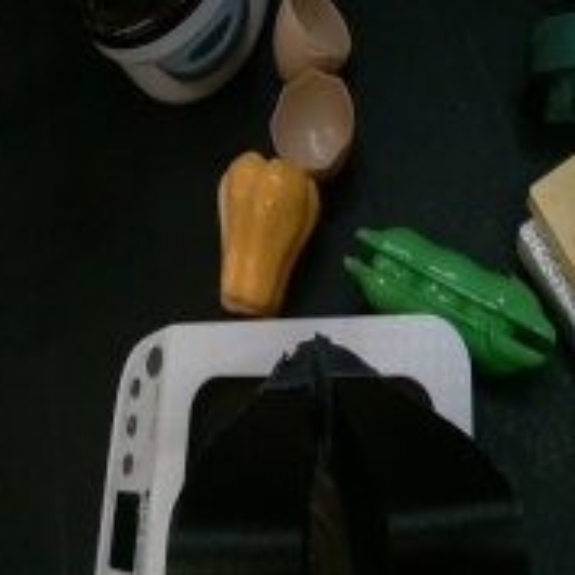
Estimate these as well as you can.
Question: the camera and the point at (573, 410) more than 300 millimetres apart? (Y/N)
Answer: N

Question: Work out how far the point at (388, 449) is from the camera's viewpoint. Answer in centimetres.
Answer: Roughly 8.6 centimetres

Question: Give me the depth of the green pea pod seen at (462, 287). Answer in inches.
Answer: Roughly 8.4 inches

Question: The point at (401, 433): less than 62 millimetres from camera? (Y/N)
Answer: N

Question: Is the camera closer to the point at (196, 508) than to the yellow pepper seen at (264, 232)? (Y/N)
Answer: Y

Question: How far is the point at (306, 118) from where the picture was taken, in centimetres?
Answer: Roughly 26.1 centimetres

